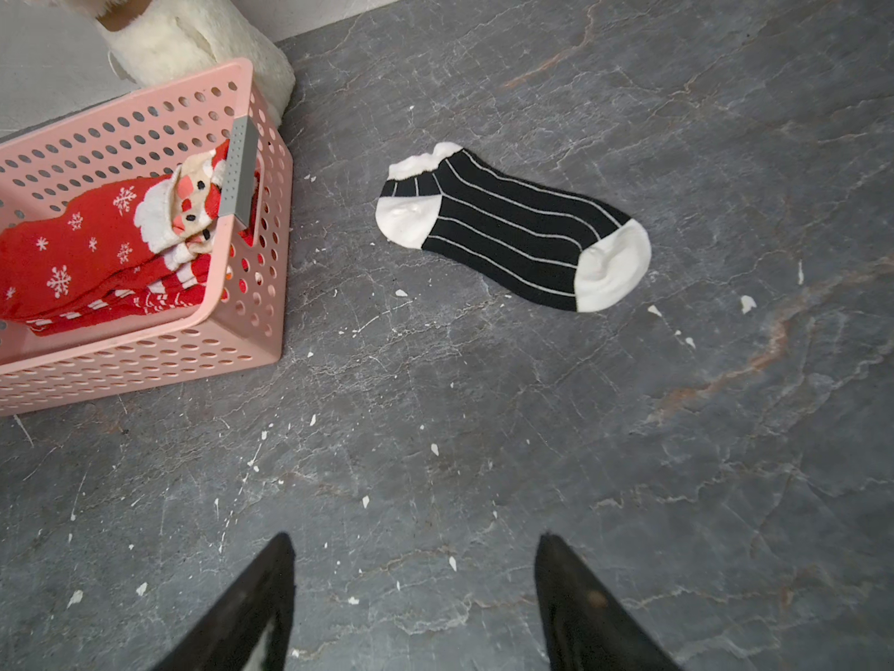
Q: Splitting the image down the middle, would the right piece hold more or less of the white plush toy than the left piece?
A: less
Q: If the gripper is at the image centre, which way, right or left, must it move in the image to get away from the white plush toy?
A: right
